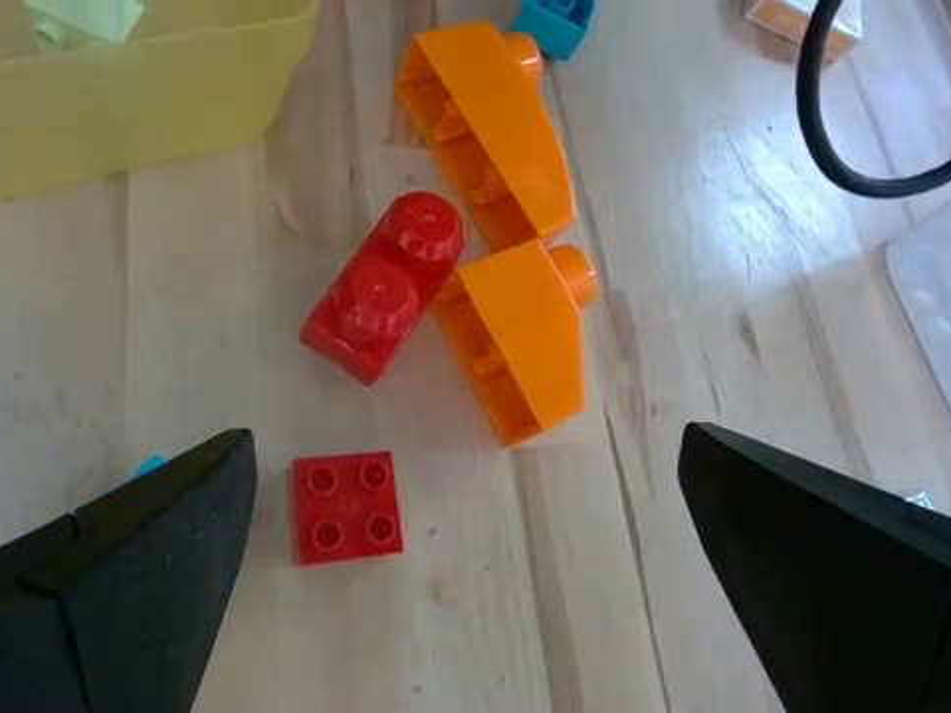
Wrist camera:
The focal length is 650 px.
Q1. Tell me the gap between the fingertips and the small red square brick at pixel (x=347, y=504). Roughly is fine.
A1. 10 centimetres

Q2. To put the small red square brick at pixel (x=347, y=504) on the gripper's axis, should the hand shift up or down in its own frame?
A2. down

